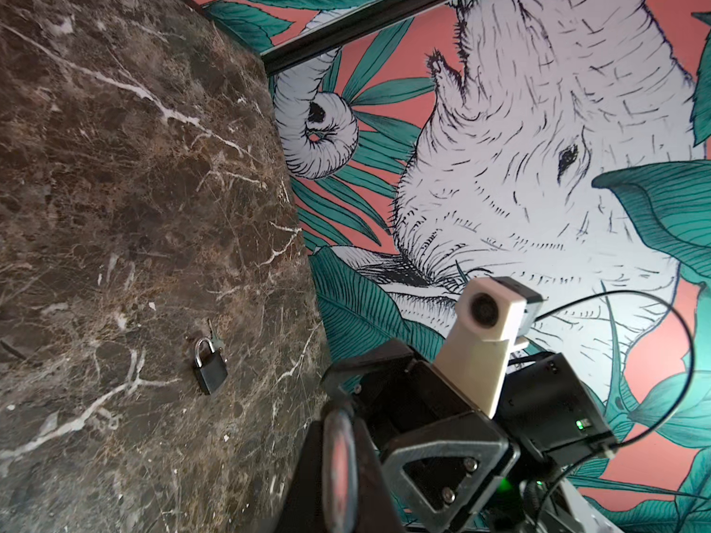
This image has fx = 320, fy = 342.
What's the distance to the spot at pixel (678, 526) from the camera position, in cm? 64.3
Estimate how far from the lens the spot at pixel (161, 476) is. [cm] 26.1
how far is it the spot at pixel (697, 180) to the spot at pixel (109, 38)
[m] 0.795
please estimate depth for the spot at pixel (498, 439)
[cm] 19.4
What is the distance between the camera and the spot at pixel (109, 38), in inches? 10.6
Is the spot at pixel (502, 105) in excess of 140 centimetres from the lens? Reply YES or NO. NO
